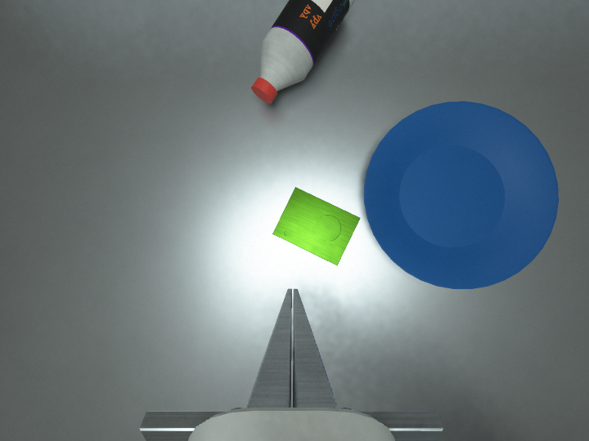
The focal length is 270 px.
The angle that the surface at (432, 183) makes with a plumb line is 90°.
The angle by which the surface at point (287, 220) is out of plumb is 90°.
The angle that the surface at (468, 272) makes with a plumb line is 66°.
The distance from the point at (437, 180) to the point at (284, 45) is 247 mm.
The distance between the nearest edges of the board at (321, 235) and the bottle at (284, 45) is 108 mm.
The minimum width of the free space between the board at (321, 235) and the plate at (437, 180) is 14 mm.
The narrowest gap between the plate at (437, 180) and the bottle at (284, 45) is 123 mm.
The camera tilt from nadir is 4°.
